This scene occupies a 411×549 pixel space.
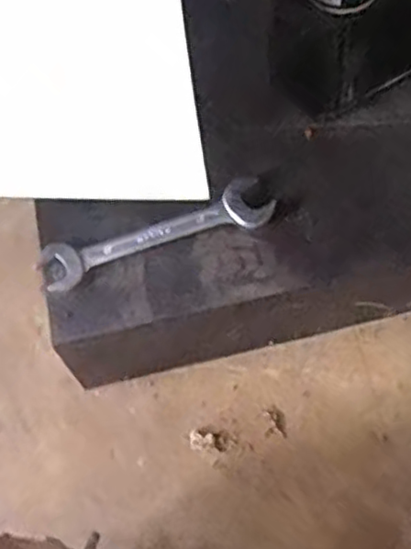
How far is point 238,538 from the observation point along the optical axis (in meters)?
0.762

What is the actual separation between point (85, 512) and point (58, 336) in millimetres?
207

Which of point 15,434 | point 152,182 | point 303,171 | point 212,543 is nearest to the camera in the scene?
point 152,182

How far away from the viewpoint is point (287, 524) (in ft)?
2.510

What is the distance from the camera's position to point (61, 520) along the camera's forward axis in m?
0.785

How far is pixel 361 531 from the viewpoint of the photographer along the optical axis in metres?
0.752

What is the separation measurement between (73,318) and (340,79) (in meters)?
0.361

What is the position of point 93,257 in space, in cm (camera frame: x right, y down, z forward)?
(-12.1, -1.8, 75.4)

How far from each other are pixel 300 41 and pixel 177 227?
239 millimetres

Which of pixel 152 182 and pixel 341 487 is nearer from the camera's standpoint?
pixel 152 182

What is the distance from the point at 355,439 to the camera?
0.800 meters

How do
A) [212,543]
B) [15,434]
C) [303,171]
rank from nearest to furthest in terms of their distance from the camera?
[303,171]
[212,543]
[15,434]

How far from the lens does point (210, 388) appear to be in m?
0.837

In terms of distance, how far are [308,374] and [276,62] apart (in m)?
0.380

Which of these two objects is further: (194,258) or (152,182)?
(194,258)

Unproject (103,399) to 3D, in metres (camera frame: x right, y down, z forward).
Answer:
(-0.123, 0.150, 0.846)

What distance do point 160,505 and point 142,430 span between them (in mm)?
88

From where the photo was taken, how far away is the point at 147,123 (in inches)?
22.04

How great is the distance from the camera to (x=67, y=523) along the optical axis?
2.564ft

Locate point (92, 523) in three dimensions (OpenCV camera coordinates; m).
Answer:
(-0.125, 0.274, 0.779)

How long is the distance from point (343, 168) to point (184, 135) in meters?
0.191

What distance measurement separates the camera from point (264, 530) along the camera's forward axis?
0.764m

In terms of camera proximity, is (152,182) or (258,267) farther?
(258,267)
